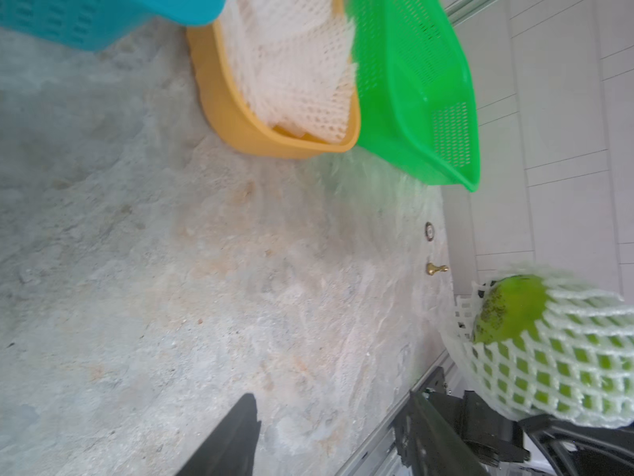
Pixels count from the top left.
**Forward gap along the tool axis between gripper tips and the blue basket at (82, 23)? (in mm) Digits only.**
123

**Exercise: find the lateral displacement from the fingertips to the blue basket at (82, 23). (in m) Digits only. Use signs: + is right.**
-0.140

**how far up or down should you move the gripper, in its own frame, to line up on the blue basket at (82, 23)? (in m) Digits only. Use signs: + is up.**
0.127

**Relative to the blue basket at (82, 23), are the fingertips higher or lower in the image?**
lower

